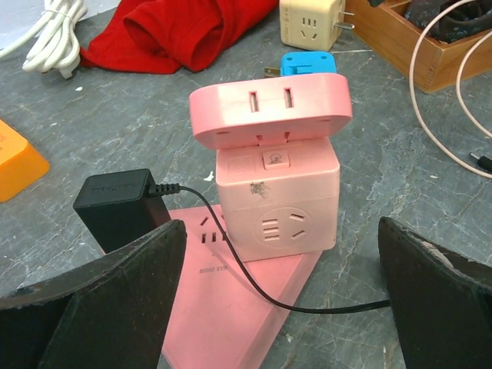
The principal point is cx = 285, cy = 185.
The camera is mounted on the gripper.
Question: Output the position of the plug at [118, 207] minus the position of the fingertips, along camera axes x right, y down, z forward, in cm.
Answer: (-8.1, -0.8, 1.5)

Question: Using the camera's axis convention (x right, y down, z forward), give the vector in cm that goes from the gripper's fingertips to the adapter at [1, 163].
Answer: (-21.7, -3.6, 10.4)

